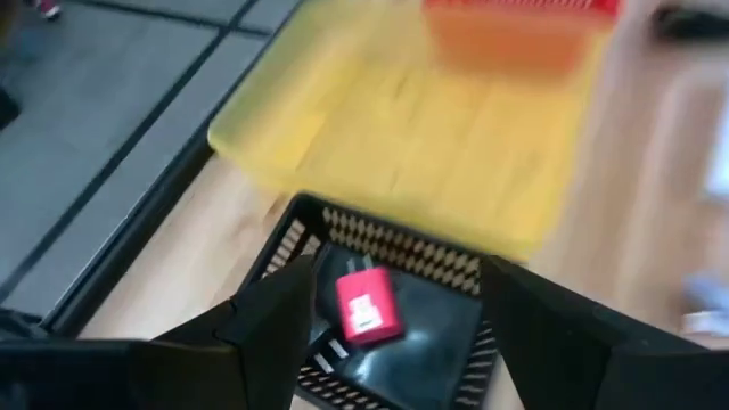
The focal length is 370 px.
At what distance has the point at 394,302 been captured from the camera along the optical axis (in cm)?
23.5

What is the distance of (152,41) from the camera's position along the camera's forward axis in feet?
6.832

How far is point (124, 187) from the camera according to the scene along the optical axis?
156.1 cm

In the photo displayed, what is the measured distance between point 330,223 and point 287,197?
0.075 metres

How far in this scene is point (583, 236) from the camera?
258 millimetres

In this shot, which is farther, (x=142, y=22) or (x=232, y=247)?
(x=142, y=22)

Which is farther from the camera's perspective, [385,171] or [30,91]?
[30,91]

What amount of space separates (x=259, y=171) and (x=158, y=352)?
0.261 m

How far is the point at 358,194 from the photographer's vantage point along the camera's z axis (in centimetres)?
30.2

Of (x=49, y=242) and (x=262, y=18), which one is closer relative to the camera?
(x=49, y=242)

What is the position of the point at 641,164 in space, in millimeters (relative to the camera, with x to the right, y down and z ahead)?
(206, -33, 273)

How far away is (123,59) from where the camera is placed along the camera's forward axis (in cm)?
205.0

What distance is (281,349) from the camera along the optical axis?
7.6cm

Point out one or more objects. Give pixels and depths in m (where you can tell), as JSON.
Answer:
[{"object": "black mesh bin", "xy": [439, 313]}, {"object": "pink-red card", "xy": [367, 308], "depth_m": 0.228}]

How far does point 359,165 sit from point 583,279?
192 millimetres

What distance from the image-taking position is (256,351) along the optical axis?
6.4cm

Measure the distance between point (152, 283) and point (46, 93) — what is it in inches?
97.24

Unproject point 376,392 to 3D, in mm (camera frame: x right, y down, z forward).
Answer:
(6, 117, 234)
